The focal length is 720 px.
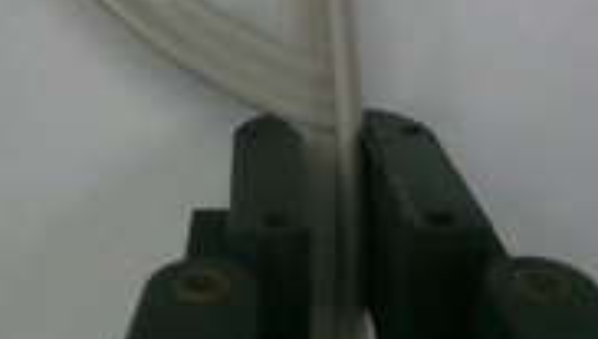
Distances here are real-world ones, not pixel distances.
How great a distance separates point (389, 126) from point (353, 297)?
22 millimetres

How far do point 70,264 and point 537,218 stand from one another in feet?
0.245

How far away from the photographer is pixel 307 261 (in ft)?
0.246

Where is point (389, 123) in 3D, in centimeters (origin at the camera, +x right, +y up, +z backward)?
(1.1, 0.6, -9.2)

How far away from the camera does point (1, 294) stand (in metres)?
0.113

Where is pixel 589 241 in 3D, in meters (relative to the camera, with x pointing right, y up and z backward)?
(0.046, -0.011, -0.117)

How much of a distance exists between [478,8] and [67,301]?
0.080 m

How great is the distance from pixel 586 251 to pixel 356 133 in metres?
0.050

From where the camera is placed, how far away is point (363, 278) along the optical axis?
0.093 metres

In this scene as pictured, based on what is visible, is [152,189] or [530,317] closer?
[530,317]

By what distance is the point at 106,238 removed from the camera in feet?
0.353

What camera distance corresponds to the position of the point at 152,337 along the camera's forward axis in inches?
2.48

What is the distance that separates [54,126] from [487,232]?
0.203 feet

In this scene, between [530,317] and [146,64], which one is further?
[146,64]

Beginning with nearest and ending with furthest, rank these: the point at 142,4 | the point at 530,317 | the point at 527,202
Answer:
1. the point at 530,317
2. the point at 142,4
3. the point at 527,202

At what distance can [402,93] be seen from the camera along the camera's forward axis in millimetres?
114

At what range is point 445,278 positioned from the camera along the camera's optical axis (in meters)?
0.076

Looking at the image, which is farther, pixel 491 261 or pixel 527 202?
pixel 527 202

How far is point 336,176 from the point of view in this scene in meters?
0.091

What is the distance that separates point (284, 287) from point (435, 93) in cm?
5.1

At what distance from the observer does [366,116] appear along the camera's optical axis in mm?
94

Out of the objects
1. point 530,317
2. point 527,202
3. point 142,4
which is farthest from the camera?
point 527,202

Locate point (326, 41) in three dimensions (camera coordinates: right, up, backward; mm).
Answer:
(3, 16, -89)
